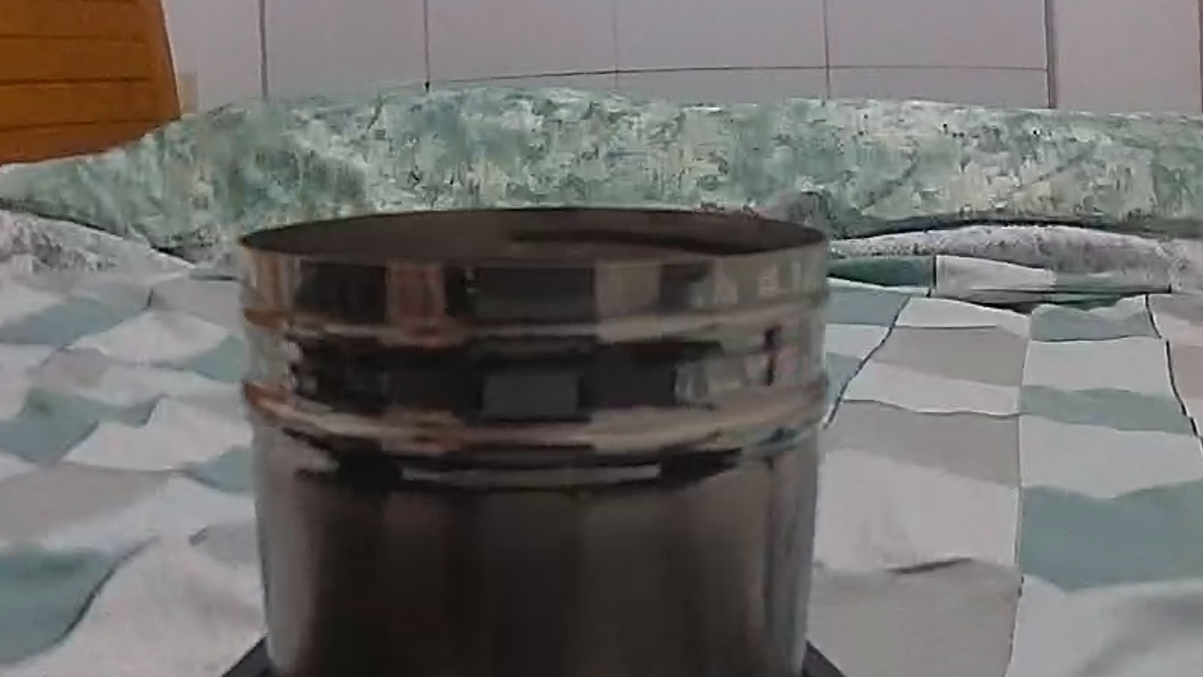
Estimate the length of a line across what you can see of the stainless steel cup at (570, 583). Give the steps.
True span ≈ 5.2 cm
Opposite edges: (262, 583), (809, 583)
Apparent span = 809 - 262 = 547 px
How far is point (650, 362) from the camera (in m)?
0.09
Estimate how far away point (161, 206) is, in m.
1.28
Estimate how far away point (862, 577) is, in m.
0.39
